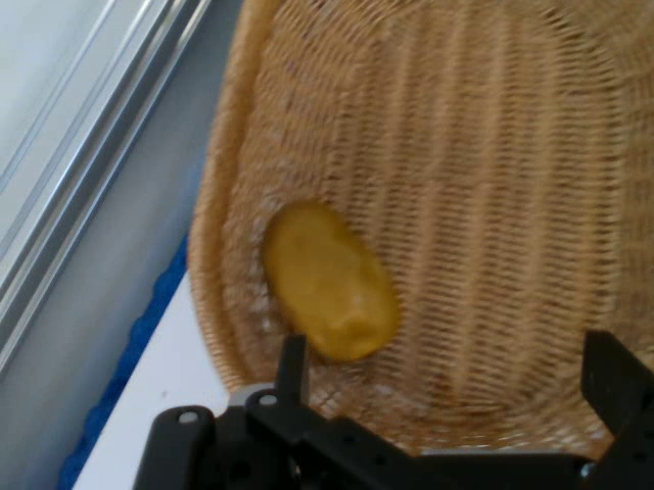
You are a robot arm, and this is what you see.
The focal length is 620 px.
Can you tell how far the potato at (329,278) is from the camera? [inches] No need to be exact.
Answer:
about 13 inches
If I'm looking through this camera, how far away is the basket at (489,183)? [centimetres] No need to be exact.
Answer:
about 37 centimetres
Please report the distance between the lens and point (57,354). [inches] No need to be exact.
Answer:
about 22 inches
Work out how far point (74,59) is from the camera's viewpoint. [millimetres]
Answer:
about 473 millimetres
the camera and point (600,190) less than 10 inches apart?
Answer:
nope
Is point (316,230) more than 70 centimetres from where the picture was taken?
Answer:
nope
